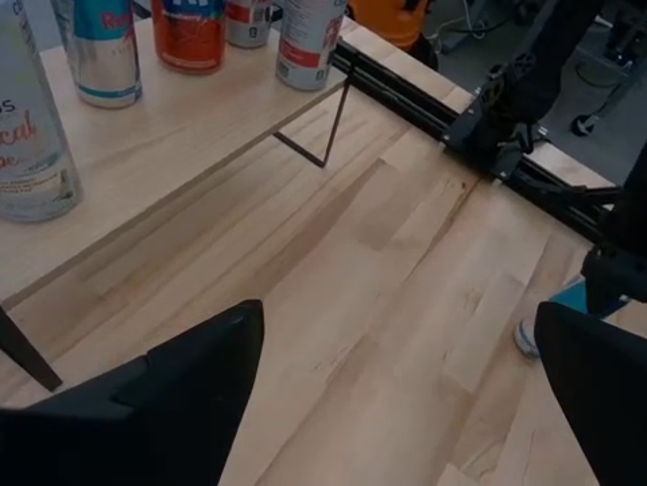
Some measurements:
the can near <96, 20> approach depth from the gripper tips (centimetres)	25.4
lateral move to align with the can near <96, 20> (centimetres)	left by 20.6
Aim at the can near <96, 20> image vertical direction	up
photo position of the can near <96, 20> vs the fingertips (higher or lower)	higher
